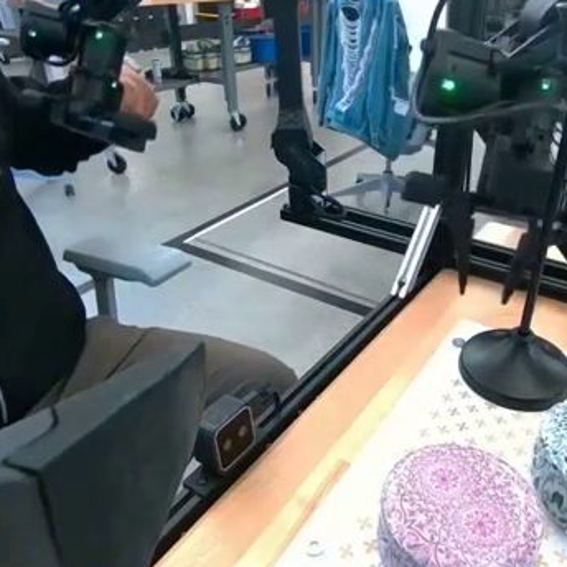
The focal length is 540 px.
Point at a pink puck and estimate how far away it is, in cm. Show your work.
Position in the image: (460, 524)
Endpoints: (381, 510), (539, 510)
Size in pixels = 539 - 381 = 158 px
True size ≈ 6.0 cm
Distance = focal length · true size / size in pixels = 540 · 6.0 / 158 = 20.5 cm
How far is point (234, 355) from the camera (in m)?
0.882
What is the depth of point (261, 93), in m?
5.088
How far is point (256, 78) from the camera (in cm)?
517.3
